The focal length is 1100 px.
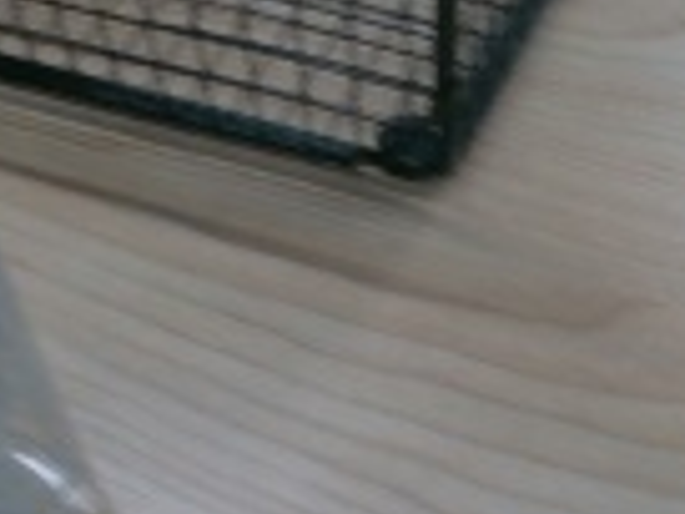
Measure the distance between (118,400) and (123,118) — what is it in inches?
3.59

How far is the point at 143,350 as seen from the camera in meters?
0.237

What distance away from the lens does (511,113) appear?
0.281 m

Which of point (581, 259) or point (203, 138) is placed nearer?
point (581, 259)

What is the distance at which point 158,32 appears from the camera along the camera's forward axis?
311 millimetres

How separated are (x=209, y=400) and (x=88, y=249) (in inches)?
2.19

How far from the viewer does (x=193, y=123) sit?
0.925 feet

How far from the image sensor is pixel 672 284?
9.45 inches

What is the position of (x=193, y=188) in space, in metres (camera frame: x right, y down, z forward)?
(-0.037, -0.016, 0.270)

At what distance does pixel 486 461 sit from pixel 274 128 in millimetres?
103

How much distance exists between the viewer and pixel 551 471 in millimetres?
212

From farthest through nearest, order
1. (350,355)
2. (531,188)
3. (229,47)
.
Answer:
(229,47)
(531,188)
(350,355)

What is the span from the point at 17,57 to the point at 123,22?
0.104ft

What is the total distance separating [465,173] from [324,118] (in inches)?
1.58

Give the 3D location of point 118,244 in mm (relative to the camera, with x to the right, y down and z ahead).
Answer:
(-53, -3, 260)

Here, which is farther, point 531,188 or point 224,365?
point 531,188

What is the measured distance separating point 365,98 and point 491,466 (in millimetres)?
111

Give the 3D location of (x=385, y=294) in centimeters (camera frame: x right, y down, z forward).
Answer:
(0.9, 0.9, 24.4)

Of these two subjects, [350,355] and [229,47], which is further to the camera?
[229,47]

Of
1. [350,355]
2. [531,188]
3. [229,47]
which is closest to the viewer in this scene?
[350,355]

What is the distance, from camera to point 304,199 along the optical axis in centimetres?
26.6

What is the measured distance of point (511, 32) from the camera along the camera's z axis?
29.4 cm

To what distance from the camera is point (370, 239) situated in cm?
25.5
